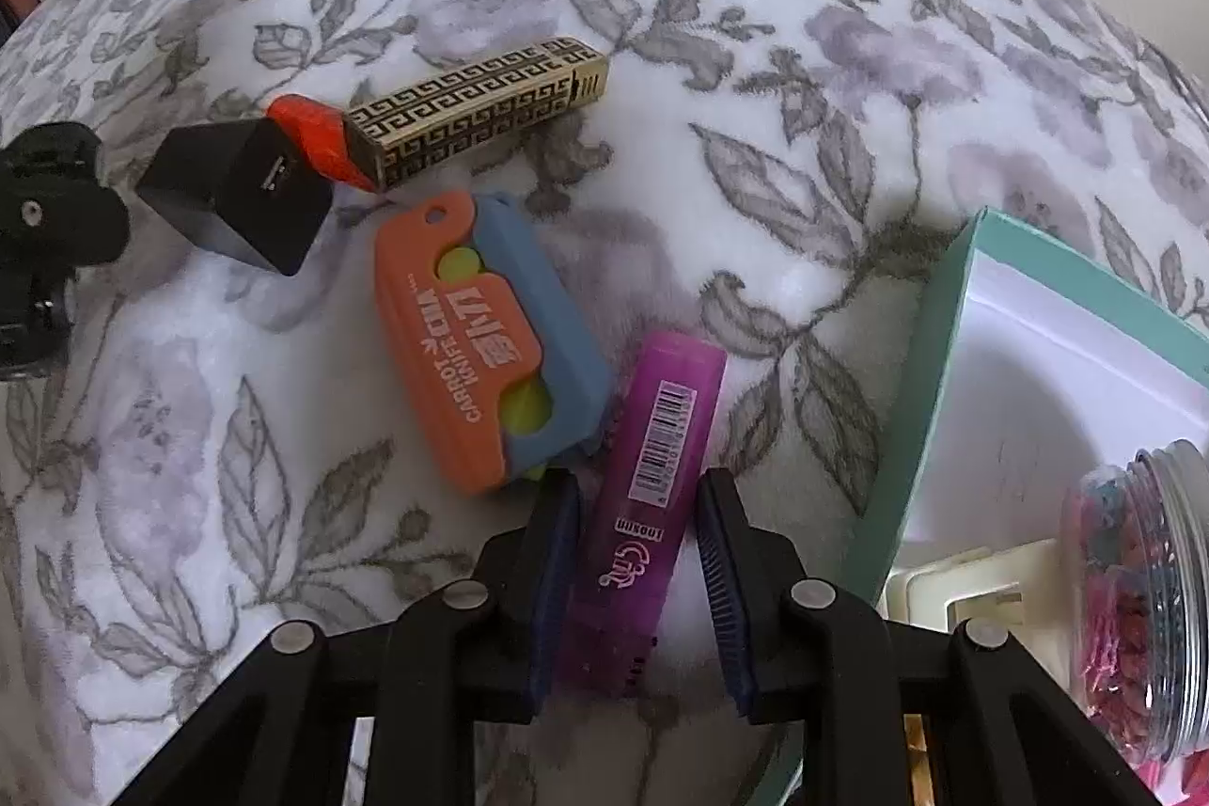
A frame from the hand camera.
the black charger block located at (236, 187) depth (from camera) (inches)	4.7
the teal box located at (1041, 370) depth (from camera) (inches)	5.2
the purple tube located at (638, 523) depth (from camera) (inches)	4.4
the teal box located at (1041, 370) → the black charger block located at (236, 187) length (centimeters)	22.1
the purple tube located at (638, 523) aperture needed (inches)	0.8
